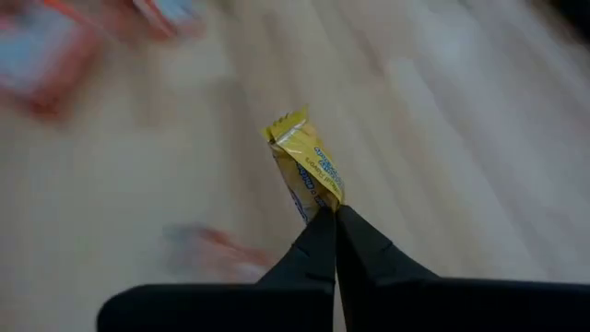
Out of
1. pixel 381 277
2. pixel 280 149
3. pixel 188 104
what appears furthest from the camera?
pixel 188 104

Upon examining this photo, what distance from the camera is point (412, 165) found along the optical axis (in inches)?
6.92

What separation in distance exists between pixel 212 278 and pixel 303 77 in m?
0.134

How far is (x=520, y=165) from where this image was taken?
0.178 meters

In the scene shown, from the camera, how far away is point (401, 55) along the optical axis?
209 millimetres

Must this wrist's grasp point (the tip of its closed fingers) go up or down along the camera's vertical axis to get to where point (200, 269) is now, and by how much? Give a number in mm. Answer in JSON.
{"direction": "down", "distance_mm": 32}

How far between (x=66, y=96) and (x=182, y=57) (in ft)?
0.237

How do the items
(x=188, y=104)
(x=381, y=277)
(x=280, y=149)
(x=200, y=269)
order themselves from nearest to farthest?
(x=381, y=277) < (x=280, y=149) < (x=200, y=269) < (x=188, y=104)

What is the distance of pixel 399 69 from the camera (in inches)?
8.03

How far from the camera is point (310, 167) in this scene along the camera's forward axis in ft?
0.335

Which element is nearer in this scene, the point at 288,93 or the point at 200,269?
the point at 200,269

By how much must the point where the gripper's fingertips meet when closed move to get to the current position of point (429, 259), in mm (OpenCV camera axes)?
(58, 29, 45)

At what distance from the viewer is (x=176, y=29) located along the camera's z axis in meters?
0.199

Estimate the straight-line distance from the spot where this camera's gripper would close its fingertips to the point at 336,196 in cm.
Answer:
1.1

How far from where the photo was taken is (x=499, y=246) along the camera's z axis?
0.520 ft

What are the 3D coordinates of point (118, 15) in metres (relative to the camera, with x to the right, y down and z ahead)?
(-0.123, -0.105, 0.204)

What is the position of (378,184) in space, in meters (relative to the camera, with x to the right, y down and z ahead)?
(0.046, 0.010, 0.170)

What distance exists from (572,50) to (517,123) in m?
0.087

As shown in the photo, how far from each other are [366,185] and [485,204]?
0.068m

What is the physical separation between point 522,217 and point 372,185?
0.085 metres

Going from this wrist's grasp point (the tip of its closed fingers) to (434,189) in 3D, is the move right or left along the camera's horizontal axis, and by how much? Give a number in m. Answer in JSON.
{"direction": "right", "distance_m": 0.068}

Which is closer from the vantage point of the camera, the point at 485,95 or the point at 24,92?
the point at 24,92

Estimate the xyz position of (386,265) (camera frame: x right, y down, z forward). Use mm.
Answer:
(19, 21, 64)

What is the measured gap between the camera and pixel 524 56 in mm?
213

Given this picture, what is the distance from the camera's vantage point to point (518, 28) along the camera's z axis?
22.4cm

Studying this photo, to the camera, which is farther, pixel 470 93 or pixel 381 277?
pixel 470 93
